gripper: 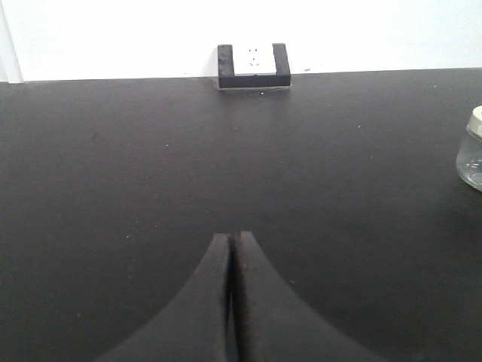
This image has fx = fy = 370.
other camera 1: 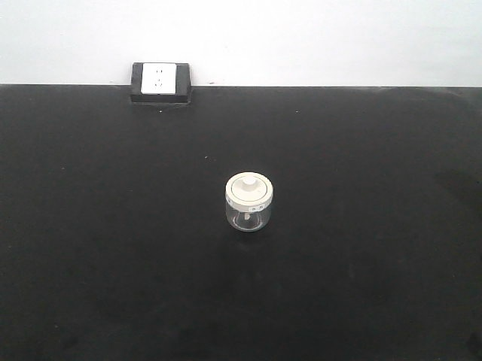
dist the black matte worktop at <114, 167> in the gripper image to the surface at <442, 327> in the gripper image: 379 millimeters
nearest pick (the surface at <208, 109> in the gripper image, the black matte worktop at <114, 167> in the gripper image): The black matte worktop at <114, 167> in the gripper image
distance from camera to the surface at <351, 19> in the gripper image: 782 millimeters
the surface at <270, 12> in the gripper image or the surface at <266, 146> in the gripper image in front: The surface at <266, 146> in the gripper image
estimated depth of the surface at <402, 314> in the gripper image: 273 millimeters
